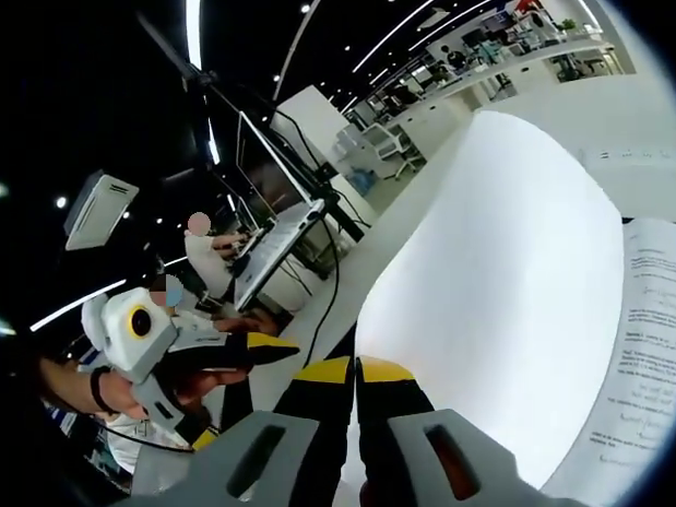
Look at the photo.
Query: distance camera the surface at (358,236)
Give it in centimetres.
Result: 62.4 centimetres
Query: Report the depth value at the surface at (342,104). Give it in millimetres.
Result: 4369 millimetres
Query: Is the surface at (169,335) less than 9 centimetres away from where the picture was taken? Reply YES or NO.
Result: NO
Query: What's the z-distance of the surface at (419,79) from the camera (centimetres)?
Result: 369.1 centimetres
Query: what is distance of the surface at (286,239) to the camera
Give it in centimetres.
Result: 41.1 centimetres
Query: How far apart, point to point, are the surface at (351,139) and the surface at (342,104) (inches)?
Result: 72.1 inches
